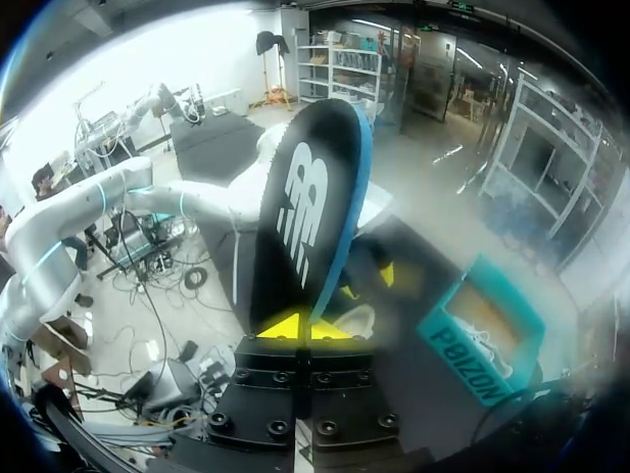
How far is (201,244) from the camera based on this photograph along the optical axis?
168.6 cm

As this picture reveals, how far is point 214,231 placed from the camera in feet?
2.59

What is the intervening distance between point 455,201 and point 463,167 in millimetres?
1096

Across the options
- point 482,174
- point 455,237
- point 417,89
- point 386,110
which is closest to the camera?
point 455,237

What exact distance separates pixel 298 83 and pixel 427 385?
5.46 metres

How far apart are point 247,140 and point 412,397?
62.95 inches

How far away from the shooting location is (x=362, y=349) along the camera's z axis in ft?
0.26

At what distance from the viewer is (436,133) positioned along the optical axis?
3.51 metres

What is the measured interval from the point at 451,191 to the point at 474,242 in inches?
32.04

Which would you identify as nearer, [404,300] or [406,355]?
[406,355]

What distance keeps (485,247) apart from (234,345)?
240.2 cm

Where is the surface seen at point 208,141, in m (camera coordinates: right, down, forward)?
(-0.800, -0.723, 1.381)

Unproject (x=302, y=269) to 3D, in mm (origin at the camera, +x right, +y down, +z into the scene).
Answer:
(-6, 17, 113)

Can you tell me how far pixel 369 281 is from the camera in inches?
25.77

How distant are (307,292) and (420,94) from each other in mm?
6004

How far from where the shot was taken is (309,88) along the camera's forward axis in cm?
426.1

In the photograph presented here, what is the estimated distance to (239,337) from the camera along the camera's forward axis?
120.7cm

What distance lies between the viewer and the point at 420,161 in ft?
8.82

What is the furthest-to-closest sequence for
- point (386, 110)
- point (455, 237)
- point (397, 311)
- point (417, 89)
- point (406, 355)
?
1. point (417, 89)
2. point (386, 110)
3. point (455, 237)
4. point (397, 311)
5. point (406, 355)

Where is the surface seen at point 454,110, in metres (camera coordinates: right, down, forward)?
(4.165, -3.684, 4.558)

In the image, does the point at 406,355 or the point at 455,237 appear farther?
the point at 455,237

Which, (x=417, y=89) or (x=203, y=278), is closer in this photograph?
(x=203, y=278)

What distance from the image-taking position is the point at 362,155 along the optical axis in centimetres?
8.0
